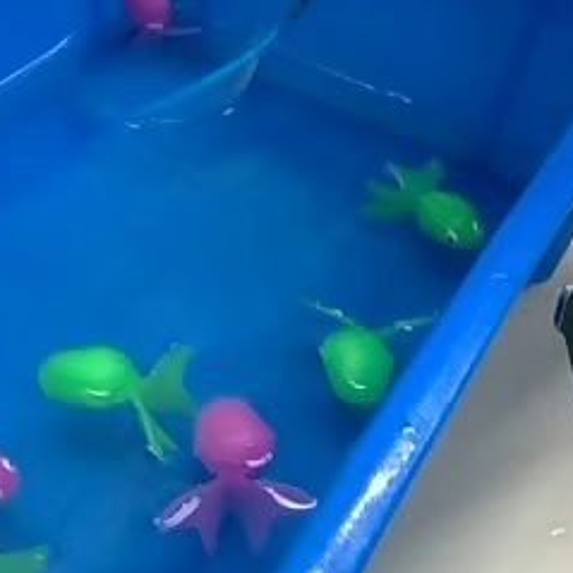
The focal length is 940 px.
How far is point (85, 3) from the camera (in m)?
0.328
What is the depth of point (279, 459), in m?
0.224
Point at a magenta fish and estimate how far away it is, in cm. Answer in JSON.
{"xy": [236, 442], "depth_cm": 21.0}
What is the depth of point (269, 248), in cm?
28.1
